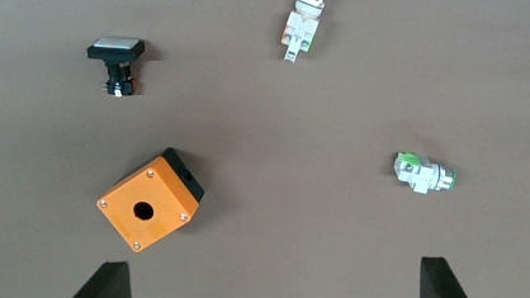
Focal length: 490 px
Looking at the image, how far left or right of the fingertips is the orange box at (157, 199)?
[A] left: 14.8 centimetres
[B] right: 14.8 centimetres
[A]
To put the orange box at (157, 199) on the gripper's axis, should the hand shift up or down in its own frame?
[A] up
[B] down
[B]
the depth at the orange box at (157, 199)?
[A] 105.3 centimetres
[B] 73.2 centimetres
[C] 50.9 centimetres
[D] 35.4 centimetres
[C]
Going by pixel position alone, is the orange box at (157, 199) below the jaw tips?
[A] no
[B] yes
[A]
